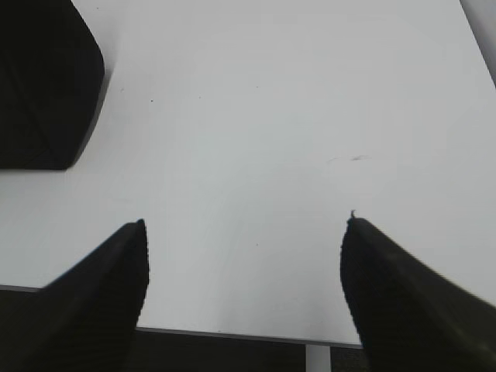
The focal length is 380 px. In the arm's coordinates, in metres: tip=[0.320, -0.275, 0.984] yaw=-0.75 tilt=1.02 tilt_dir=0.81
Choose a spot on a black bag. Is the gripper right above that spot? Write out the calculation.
Black bag: pixel (52, 70)
Spot straight below the gripper: (241, 355)
Offset right in the picture ≈ -0.164 m
Offset up in the picture ≈ 0.218 m
Picture right, in the arm's axes = (cos(yaw), sin(yaw)) = (cos(-0.75), sin(-0.75)) = (0.732, -0.682)
Picture up, in the arm's axes = (-sin(yaw), cos(yaw)) = (0.682, 0.732)
Move = offset right · picture right + offset up · picture up = -0.164 · (0.732, -0.682) + 0.218 · (0.682, 0.732) = (0.029, 0.271) m
New position = tip + move = (0.320, -0.275) + (0.029, 0.271) = (0.349, -0.004) m
Length of the move = √(0.029² + 0.271²) = 0.273 m
Lined up (within 0.02 m)? 0.273 ≥ 0.02, so no
